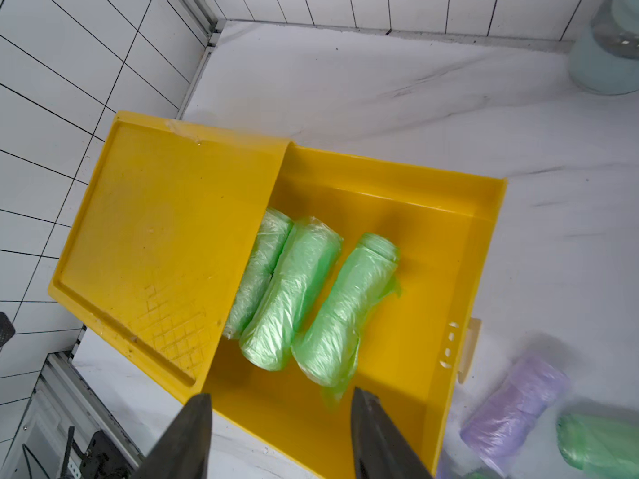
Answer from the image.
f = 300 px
how far is the hand from the pulled-out yellow plastic drawer at (482, 248) at the finger tips
(Unit: m)
=> ~0.150 m
